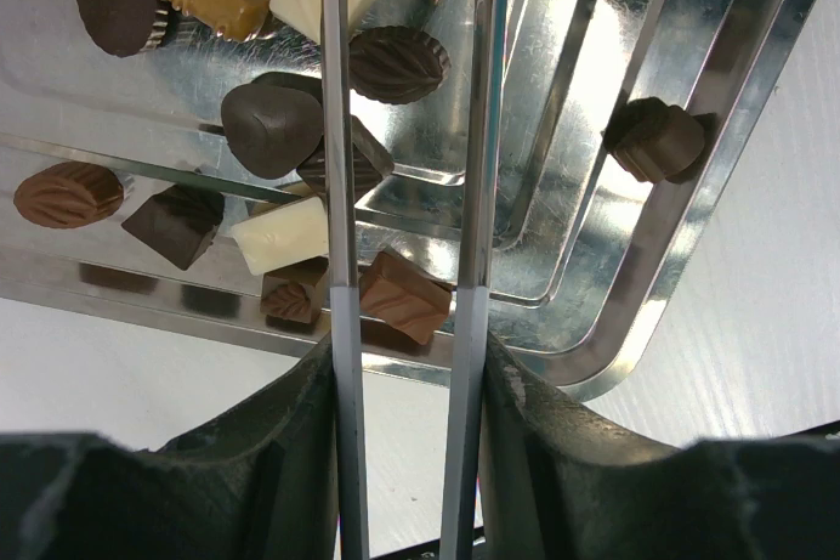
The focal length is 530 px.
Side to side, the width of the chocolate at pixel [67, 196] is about 0.9 inches.
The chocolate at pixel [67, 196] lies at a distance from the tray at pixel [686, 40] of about 8.8 inches.
